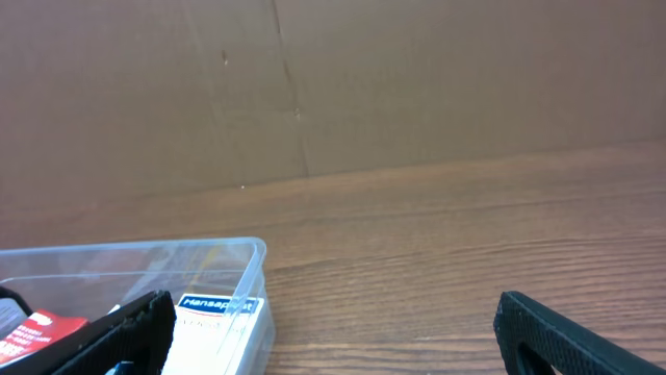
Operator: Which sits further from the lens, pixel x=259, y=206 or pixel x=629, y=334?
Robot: pixel x=259, y=206
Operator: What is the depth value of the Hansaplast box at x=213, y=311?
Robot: 29.5 centimeters
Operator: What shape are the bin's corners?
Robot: rounded
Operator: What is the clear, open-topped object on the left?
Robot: a transparent plastic bin
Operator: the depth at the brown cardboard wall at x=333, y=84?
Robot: 56.8 centimeters
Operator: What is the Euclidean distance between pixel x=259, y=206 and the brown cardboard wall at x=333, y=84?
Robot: 24.0 centimeters
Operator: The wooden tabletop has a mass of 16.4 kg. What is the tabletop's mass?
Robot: 16.4 kg
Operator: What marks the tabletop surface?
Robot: It has dark wood-grain streaks running across it.
